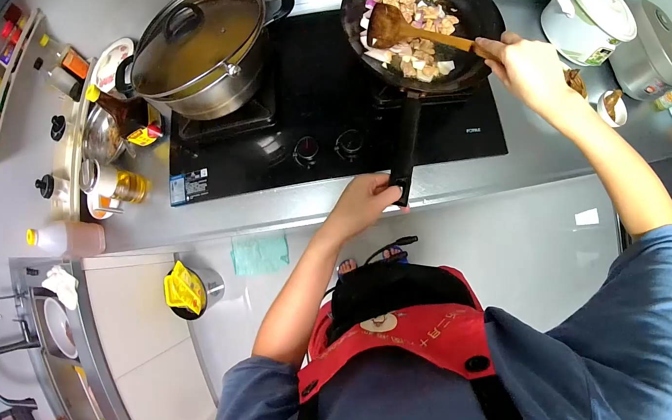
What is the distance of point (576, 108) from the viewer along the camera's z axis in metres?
0.24

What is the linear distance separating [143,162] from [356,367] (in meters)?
0.70

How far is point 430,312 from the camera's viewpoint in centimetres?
35.2

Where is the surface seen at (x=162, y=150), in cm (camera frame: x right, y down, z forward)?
(-44.2, -14.0, 65.8)

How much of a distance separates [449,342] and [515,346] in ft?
0.25

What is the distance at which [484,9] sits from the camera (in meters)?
0.48

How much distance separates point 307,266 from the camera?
37.3 cm

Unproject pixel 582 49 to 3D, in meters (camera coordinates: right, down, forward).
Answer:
(0.655, -0.444, 0.526)

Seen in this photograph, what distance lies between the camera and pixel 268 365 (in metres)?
0.35

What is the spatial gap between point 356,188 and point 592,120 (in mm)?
310

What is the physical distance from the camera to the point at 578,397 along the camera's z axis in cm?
14.0

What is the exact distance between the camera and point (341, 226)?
1.219ft

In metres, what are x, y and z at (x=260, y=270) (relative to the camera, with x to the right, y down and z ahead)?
(-0.363, 0.285, 1.391)

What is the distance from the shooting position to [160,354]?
1.32 metres

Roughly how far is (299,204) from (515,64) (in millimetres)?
484

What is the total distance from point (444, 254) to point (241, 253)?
3.395 feet

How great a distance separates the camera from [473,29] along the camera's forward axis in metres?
0.52

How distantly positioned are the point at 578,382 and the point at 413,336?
197 mm
